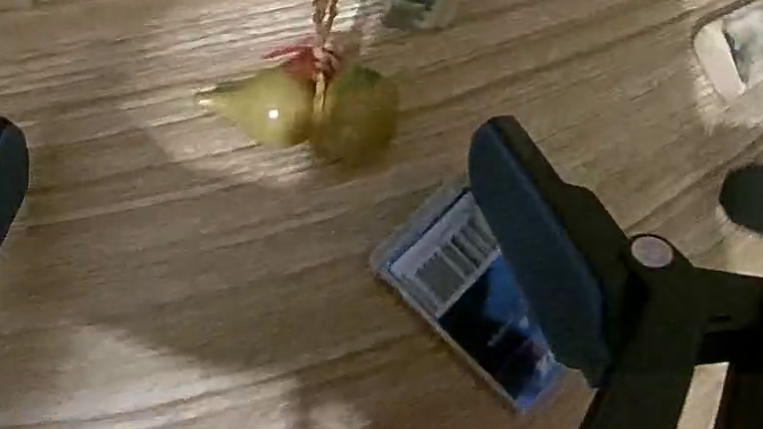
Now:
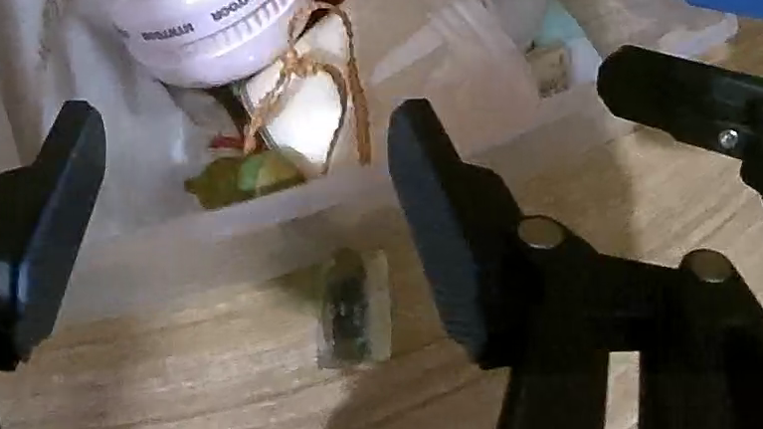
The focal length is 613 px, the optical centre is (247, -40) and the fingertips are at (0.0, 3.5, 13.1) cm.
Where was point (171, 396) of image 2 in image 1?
[207, 52]
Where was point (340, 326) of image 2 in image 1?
out of view
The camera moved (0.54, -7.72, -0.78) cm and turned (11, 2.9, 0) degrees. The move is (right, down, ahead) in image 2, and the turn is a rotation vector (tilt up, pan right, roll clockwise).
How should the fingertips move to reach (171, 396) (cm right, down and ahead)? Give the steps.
Match in image 1: (207, 52)
Lens distortion: too large to triangulate
Depth by eye ≈ 14.3 cm
Right of the camera ≈ -2.2 cm
Down from the camera ≈ 12.6 cm
From the fingertips = (right, down, depth) - fingertips = (-2.2, 12.6, 14.3) - (0.0, 3.5, 13.1) = (-2.2, 9.1, 1.2) cm
Would the fingertips close on that exact spot? no
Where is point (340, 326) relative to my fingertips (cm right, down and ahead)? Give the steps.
Match in image 1: out of view, so can't triangulate
Depth by eye ≈ 14.7 cm
Right of the camera ≈ 2.6 cm
Down from the camera ≈ 10.2 cm
From the fingertips = (right, down, depth) - fingertips = (2.6, 10.2, 14.7) - (0.0, 3.5, 13.1) = (2.6, 6.7, 1.6) cm
Would the fingertips close on that exact spot? no
